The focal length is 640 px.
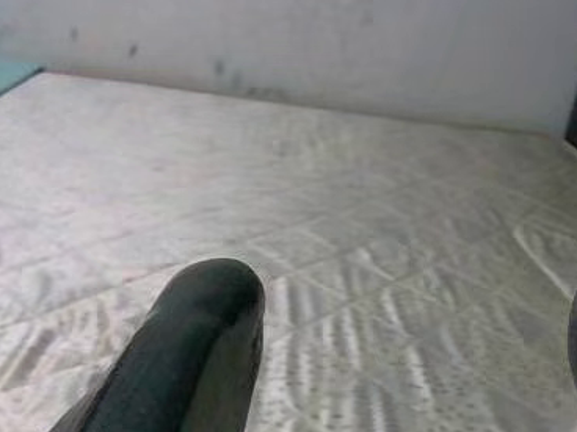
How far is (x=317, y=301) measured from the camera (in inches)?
31.01

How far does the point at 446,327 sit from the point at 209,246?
13.14 inches

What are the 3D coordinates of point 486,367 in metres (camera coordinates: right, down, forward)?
(0.230, 0.176, 0.705)

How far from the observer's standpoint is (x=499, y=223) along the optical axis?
1055mm

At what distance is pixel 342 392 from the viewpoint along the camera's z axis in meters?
0.644

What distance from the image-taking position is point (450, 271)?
0.890m

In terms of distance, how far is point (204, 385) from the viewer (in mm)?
73

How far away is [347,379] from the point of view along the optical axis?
26.07 inches

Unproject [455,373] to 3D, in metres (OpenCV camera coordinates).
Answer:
(0.187, 0.177, 0.688)

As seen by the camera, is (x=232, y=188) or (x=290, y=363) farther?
(x=232, y=188)

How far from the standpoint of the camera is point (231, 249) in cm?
88.0

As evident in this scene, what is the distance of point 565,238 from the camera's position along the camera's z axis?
1036mm

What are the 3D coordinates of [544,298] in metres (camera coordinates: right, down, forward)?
(0.363, 0.116, 0.858)

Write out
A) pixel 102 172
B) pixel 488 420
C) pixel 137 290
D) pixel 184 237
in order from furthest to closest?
pixel 102 172 > pixel 184 237 > pixel 137 290 > pixel 488 420

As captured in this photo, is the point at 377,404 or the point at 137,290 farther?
the point at 137,290

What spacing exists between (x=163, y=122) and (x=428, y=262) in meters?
0.623

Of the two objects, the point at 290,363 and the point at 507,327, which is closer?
the point at 290,363

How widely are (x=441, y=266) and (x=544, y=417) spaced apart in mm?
303

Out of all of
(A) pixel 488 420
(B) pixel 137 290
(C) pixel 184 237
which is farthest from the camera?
(C) pixel 184 237

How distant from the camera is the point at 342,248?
914 mm

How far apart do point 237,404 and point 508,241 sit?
980 millimetres
